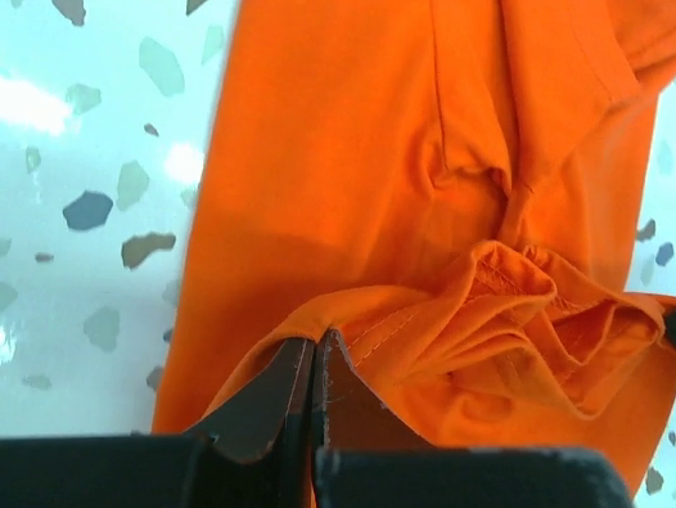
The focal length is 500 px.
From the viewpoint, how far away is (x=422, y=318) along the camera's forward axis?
0.560 ft

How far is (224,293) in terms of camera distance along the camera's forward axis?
18.3 centimetres

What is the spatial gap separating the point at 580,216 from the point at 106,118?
202mm

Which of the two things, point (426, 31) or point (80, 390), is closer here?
point (80, 390)

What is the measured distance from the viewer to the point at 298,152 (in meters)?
0.188

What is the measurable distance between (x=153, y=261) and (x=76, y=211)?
3.0cm

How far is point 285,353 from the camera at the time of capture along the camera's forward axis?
4.72 inches

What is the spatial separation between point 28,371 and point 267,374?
110 mm

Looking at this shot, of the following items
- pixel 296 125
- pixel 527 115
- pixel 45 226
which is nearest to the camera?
pixel 45 226

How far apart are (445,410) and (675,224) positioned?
187 mm

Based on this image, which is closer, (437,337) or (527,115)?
(437,337)

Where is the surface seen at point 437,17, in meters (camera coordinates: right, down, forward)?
(0.040, -0.095, 0.200)

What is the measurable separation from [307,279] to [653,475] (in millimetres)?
260

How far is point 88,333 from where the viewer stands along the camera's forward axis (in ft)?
0.567

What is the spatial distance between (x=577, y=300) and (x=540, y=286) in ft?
0.072

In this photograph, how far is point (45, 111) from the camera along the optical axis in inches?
6.36

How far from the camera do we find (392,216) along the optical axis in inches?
8.14

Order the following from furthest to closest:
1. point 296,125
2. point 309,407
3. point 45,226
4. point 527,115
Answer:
point 527,115 > point 296,125 > point 45,226 > point 309,407

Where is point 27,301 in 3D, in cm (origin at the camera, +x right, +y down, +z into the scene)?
(-10.2, 1.6, 16.5)

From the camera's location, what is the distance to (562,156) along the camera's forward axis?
0.206 metres

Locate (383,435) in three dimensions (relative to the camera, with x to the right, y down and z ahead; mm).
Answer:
(7, 27, 75)

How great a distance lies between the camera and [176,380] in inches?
7.09
